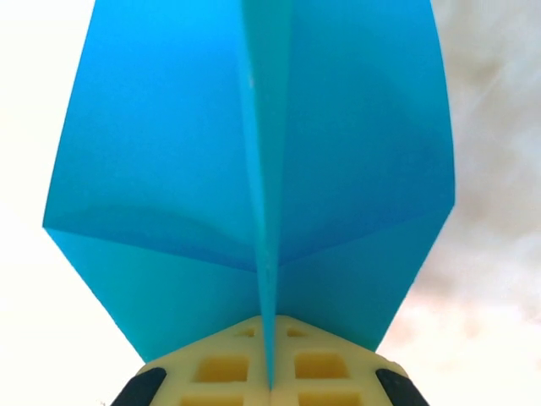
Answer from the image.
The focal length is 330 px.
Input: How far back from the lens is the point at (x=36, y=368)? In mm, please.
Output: Estimated at 133 mm.
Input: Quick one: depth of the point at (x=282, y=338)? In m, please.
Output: I'd say 0.076 m.
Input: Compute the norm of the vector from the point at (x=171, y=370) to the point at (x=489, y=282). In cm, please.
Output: approx 12.0 cm
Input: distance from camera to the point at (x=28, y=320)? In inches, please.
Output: I'd say 5.1 in.
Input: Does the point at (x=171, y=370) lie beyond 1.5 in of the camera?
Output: Yes.
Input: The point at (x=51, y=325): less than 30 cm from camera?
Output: Yes.
